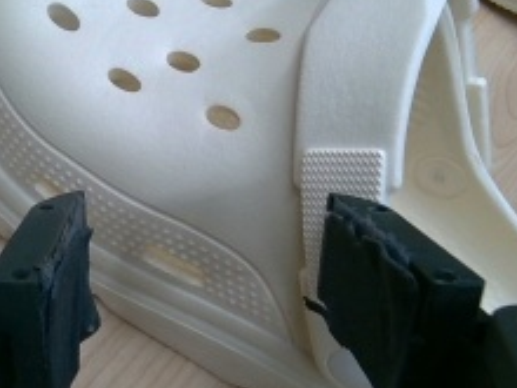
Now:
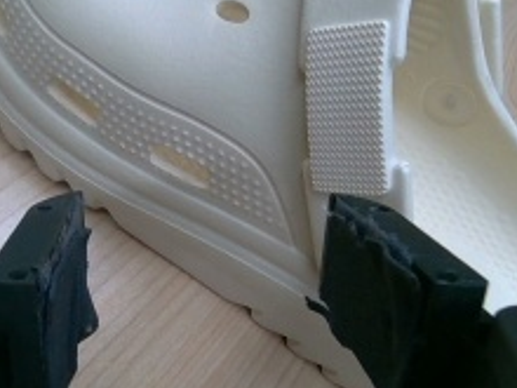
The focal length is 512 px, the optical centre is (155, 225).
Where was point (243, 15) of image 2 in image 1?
[234, 122]
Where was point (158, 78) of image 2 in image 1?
[149, 185]
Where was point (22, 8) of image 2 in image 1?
[6, 109]
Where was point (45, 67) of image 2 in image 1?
[32, 166]
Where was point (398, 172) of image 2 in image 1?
hidden
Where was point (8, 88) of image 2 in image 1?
out of view
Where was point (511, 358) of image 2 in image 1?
on the gripper
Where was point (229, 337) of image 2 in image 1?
out of view
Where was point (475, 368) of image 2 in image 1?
on the gripper
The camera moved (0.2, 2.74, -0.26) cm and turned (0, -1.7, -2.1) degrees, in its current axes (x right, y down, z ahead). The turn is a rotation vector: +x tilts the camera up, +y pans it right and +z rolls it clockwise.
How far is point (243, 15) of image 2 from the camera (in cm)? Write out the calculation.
Same point in image 1: (234, 122)
Lens distortion: small
With the camera's turn undone = (234, 122) rotated by (0, 1.7, 2.1) degrees = (253, 125)
Disparity in y = 125 - 15 = 110 px
Pixels from centre = 125 - 225 = -100 px
Depth = (focal length * move down - pixels from centre * move ahead) / disparity = (512 * 2.74 - (-100) * (-0.26)) / 110 = (1402.88 - 26) / 110 = 1376.88 / 110 = 12.5 cm
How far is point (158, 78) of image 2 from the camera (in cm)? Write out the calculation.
Same point in image 1: (149, 185)
Lens distortion: small
With the camera's turn undone = (149, 185) rotated by (0, 1.7, 2.1) degrees = (166, 185)
Disparity in y = 185 - 78 = 107 px
Pixels from centre = 185 - 225 = -40 px
Depth = (focal length * move down - pixels from centre * move ahead) / disparity = (512 * 2.74 - (-40) * (-0.26)) / 107 = (1402.88 - 10.4) / 107 = 1392.48 / 107 = 13.0 cm
